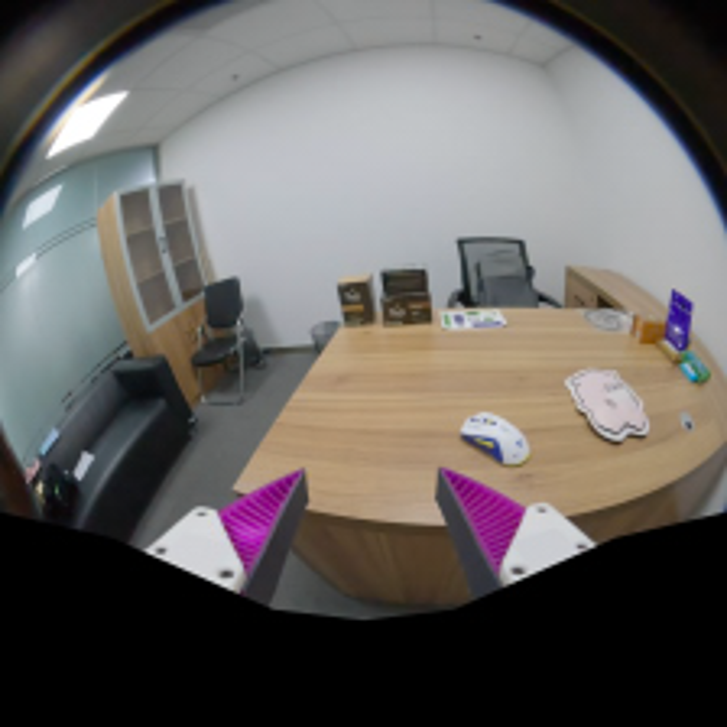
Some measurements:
The wooden table at (358, 407) and the spot at (407, 147): distance, in m?
1.86 meters
How much extra distance from the camera does the spot at (228, 329) have compared with the wooden table at (358, 407), in m?
1.78 meters
What depth does the camera see the white mouse at (494, 436) at, in m?
0.39 meters
Any idea how far the spot at (141, 228) is from the white mouse at (494, 436), in m?
2.39 meters
What's the range from the camera to the spot at (222, 452), in m?
1.56 meters
What's the 3D distance the spot at (228, 329) to the spot at (141, 368), in m?
1.06 meters
Assess if the spot at (141, 368) is at a larger distance from the camera than the spot at (559, 241). (Y/N)
N
Pick the nearer of the spot at (520, 559) and the spot at (141, 228).
the spot at (520, 559)
